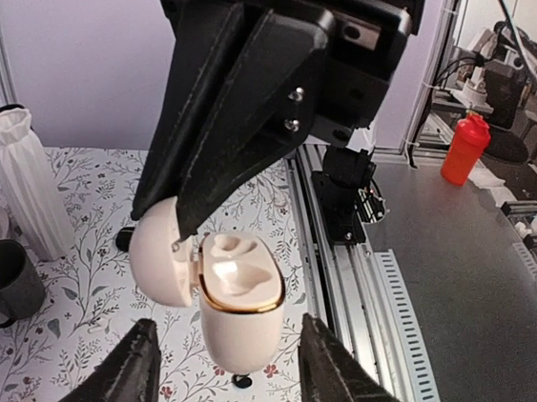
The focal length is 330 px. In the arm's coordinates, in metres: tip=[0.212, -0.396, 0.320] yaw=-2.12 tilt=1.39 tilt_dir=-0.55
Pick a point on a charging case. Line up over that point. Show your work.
Charging case: at (237, 277)
Spot straight below the gripper: (229, 333)
Error right in the picture ≈ 0.001 m
Error up in the picture ≈ 0.005 m
Picture right, in the arm's axes = (cos(yaw), sin(yaw)) = (cos(-2.12), sin(-2.12)) = (-0.522, -0.853)
Picture up, in the arm's axes = (-sin(yaw), cos(yaw)) = (0.853, -0.522)
Move = error right × picture right + error up × picture up = 0.001 × (-0.522, -0.853) + 0.005 × (0.853, -0.522) = (0.004, -0.003) m
New position = tip + move = (0.212, -0.396) + (0.004, -0.003) = (0.216, -0.399) m
Length of the move = √(0.004² + (-0.003)²) = 0.005 m
Lined up before moving (within 0.02 m)? 0.005 < 0.02, so yes
